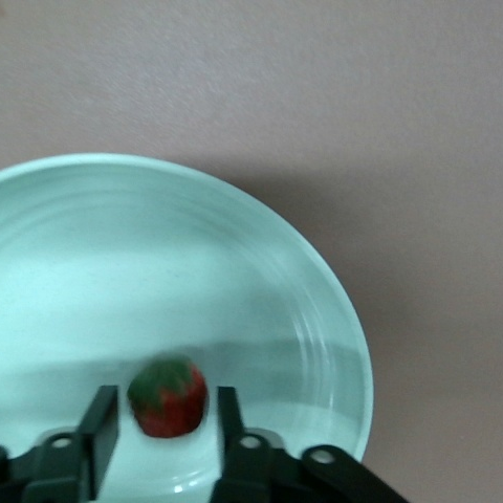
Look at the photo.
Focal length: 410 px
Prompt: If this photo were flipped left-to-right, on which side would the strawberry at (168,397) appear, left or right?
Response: right

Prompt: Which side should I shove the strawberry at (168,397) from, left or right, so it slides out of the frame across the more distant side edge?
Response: left

